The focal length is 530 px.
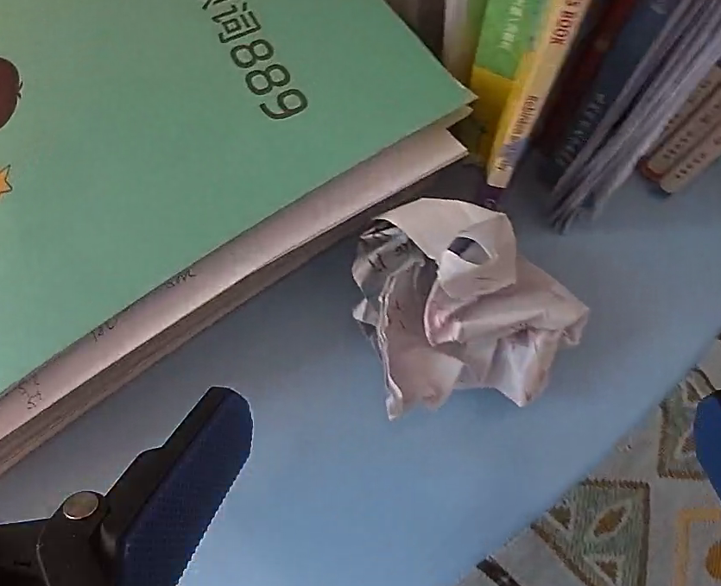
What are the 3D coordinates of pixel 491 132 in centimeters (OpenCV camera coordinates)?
(4.3, -5.4, 16.8)

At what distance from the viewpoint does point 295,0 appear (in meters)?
0.156

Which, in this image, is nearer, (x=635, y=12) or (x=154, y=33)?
(x=635, y=12)

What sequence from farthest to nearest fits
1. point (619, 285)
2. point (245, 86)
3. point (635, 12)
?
point (619, 285), point (245, 86), point (635, 12)

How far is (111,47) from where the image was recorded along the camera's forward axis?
149 millimetres

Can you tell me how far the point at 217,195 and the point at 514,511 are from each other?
137 millimetres

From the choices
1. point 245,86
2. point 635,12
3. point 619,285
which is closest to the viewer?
point 635,12

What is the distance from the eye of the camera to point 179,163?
5.65 inches

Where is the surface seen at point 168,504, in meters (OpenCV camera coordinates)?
(-0.034, 0.036, 0.082)

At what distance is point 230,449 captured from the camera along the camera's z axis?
0.105 meters

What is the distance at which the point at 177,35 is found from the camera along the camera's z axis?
0.497 ft

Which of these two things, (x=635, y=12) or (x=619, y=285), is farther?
(x=619, y=285)

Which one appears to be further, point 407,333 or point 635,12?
point 407,333

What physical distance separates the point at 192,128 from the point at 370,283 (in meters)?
0.074

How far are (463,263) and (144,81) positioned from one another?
112 millimetres

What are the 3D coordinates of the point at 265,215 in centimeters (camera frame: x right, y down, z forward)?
(-2.6, -2.0, 14.2)

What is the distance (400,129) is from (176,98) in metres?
0.069

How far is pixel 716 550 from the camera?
0.155m

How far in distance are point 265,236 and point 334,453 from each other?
7.6cm

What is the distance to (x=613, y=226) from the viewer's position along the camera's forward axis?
0.200 m

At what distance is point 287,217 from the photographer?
14.7 cm

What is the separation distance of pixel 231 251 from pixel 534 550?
0.448 feet

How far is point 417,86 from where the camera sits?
0.496 ft
